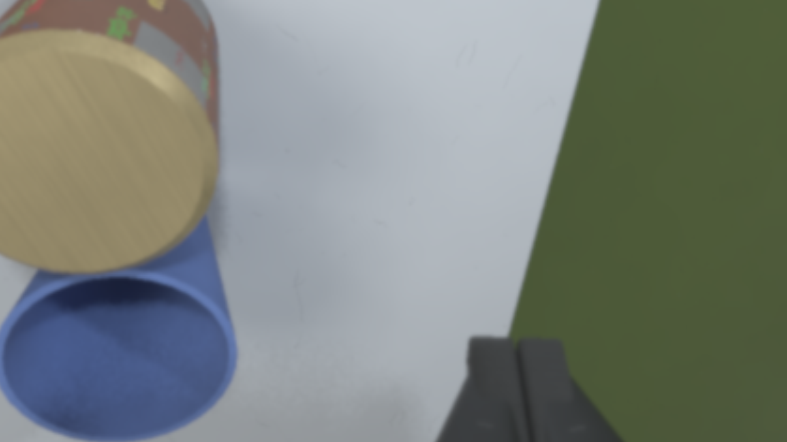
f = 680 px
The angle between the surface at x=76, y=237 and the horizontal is 0°.
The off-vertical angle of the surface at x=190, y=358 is 8°.
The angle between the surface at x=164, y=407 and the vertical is 8°.
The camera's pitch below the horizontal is 55°.
